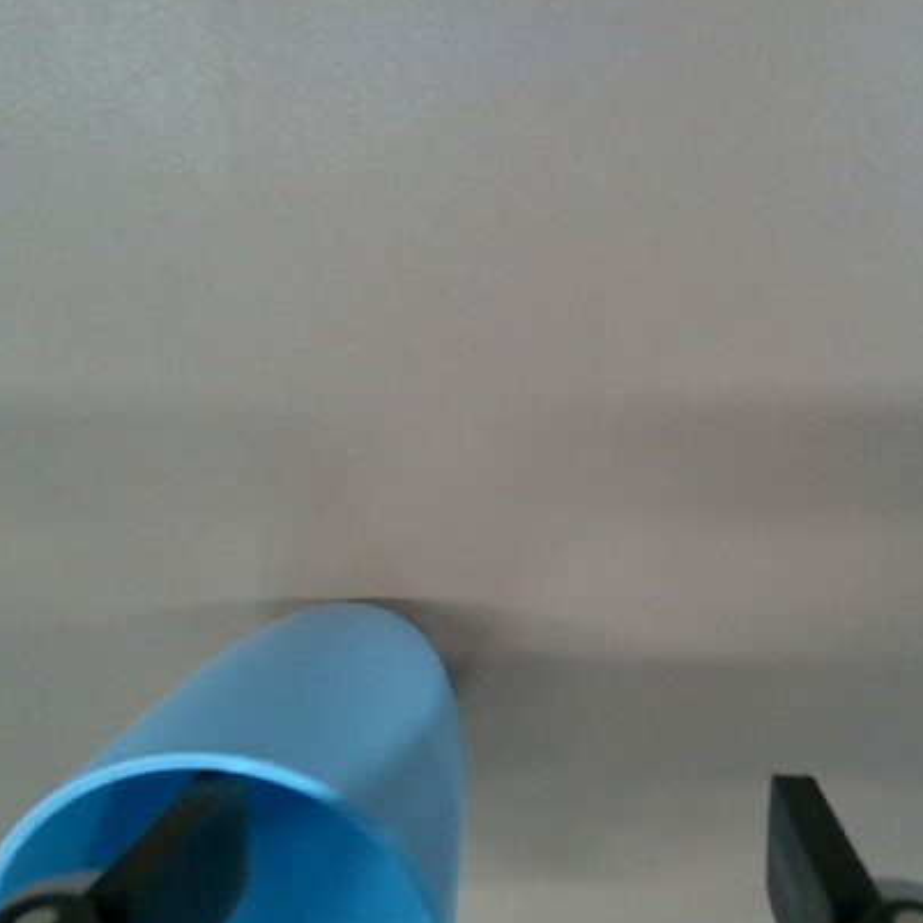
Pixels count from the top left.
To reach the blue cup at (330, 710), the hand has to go left.
